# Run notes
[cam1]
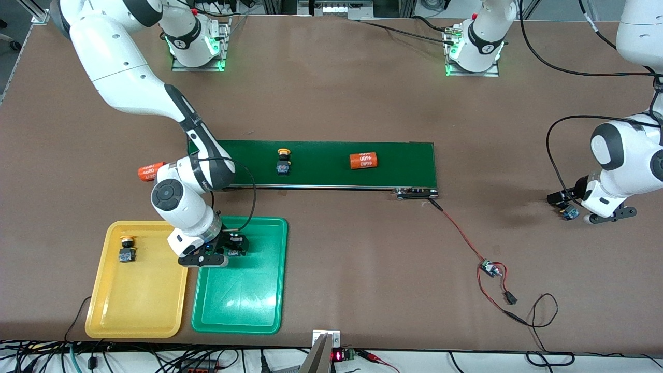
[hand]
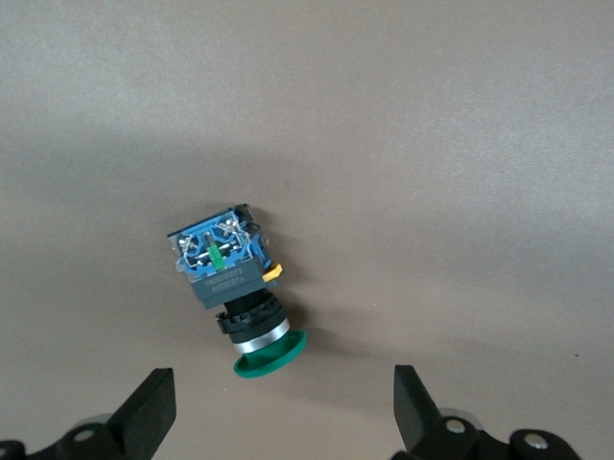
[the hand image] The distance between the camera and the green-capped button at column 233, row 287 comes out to 7 inches.
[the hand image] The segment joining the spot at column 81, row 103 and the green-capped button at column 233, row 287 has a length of 5 inches.
